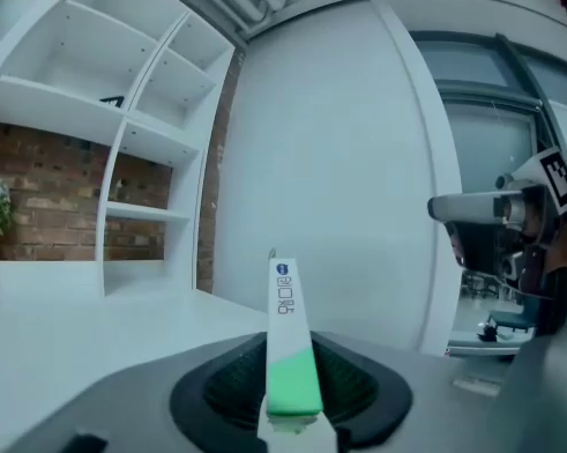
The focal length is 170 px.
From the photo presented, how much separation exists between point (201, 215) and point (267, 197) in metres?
0.400

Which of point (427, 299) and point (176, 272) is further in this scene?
point (176, 272)

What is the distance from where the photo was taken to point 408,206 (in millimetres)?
541

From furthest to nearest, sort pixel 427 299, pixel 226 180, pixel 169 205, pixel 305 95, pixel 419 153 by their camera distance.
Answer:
pixel 226 180 → pixel 305 95 → pixel 169 205 → pixel 419 153 → pixel 427 299

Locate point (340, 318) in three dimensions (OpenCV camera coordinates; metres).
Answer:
(0.222, 0.350, 0.598)

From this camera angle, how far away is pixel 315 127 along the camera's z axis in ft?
2.488

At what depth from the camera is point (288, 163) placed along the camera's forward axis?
0.807 meters

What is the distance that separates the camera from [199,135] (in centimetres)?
62.1

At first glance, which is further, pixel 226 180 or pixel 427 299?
pixel 226 180

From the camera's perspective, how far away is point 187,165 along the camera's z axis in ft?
2.015

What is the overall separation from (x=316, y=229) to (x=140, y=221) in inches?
30.12

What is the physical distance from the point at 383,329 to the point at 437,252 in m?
0.328

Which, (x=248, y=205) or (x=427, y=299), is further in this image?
(x=248, y=205)

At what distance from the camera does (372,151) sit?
0.625 m

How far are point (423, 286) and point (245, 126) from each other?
3.884 ft

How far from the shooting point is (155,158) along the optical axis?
59.9 centimetres

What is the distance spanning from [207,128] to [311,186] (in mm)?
475

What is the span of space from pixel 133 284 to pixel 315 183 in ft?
2.582

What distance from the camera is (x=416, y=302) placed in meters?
0.480

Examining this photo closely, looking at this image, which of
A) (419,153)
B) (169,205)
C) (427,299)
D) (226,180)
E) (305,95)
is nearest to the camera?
(427,299)

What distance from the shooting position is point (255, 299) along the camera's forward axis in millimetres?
801

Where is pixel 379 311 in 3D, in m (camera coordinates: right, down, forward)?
(0.349, 0.297, 0.536)

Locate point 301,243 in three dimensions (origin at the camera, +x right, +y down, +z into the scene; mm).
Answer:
(77, 69, 721)
